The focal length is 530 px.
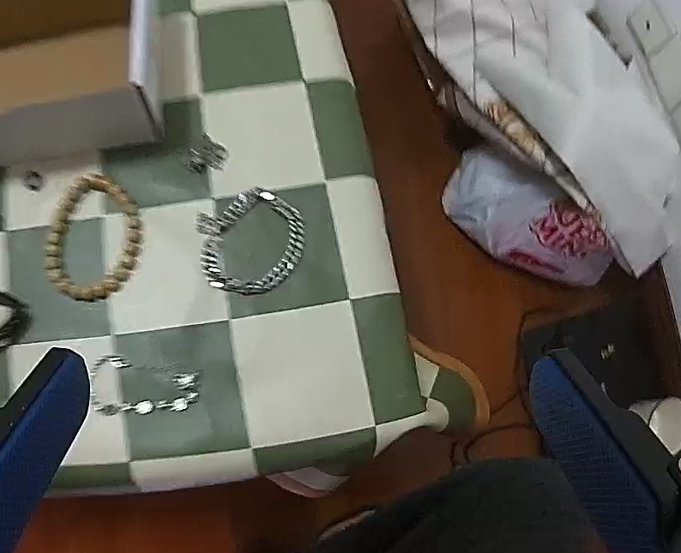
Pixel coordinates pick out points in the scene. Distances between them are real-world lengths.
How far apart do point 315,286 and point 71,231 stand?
0.167 metres

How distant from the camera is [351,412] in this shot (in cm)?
31.8

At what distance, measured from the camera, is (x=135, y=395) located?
304 mm

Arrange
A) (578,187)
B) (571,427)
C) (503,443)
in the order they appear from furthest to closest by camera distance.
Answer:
(503,443)
(578,187)
(571,427)

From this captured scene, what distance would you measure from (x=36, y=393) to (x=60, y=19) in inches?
14.43

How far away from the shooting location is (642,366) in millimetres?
782

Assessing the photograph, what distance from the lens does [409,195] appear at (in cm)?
83.4

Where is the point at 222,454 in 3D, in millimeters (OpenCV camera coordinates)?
(-69, 110, 303)

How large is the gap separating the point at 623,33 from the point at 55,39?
2.672ft

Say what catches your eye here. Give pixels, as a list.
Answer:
- thin silver link bracelet (144, 387)
- chunky silver chain bracelet (254, 242)

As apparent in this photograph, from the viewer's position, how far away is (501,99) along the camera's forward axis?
64.4 centimetres

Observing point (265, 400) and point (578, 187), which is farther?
point (578, 187)

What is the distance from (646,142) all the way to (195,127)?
54.3cm

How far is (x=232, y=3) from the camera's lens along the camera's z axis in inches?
14.65

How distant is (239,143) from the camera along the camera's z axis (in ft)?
1.140

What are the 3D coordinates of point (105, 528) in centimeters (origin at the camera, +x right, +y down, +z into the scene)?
(-33.3, 38.3, 66.2)

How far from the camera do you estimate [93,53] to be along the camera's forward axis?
0.348 m

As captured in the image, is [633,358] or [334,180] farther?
[633,358]
